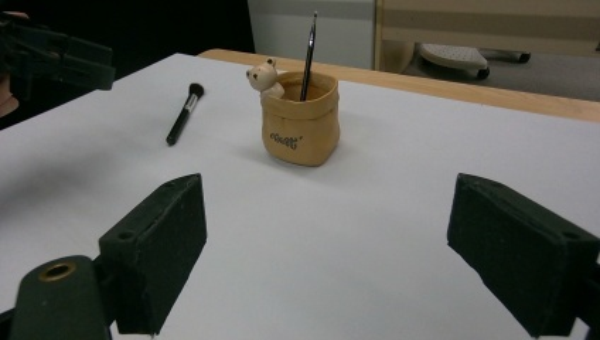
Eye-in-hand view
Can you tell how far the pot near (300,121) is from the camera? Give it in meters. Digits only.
0.287
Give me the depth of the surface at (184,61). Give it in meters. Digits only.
0.630
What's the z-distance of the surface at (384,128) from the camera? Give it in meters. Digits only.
0.365
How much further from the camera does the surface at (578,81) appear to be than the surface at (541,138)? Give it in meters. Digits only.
1.225
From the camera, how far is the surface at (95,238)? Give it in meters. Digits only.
0.278
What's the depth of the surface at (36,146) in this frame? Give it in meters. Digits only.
0.422
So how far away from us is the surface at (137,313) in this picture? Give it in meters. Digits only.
0.066
